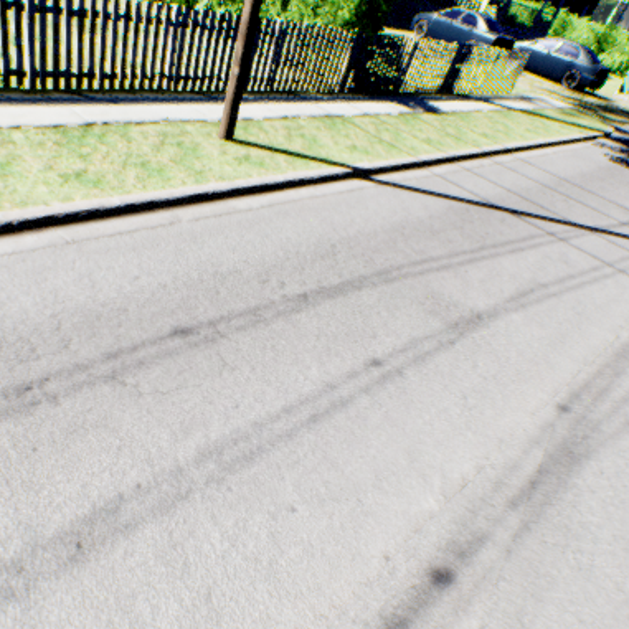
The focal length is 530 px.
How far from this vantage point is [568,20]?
43.8 meters

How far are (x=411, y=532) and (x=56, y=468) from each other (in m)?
2.32

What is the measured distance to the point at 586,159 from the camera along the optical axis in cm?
1568

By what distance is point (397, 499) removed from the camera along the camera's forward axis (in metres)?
3.65

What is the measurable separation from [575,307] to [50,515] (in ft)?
22.2

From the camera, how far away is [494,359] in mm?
5674

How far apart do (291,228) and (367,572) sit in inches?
179

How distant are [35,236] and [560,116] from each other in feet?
62.2

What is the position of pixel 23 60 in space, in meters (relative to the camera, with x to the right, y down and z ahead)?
(-4.16, -3.58, 7.53)

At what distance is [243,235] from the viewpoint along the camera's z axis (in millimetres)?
6235

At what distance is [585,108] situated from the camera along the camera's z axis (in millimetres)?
23506

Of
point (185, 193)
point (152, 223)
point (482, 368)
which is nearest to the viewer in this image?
point (482, 368)

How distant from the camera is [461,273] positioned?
7.20m

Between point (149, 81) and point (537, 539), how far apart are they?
8.96m

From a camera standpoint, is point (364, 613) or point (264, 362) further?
point (264, 362)

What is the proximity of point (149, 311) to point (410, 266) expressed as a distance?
11.7 feet

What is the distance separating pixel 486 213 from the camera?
374 inches

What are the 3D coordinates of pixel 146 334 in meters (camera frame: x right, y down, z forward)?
(-1.40, 0.17, 4.23)

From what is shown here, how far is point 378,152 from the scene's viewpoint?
10170 millimetres

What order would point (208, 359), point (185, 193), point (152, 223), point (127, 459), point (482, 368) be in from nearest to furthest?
point (127, 459) → point (208, 359) → point (482, 368) → point (152, 223) → point (185, 193)

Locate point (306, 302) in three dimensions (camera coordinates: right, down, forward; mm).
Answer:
(-116, -92, 5435)

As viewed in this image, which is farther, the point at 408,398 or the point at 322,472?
the point at 408,398

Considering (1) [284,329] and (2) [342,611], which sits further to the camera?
(1) [284,329]
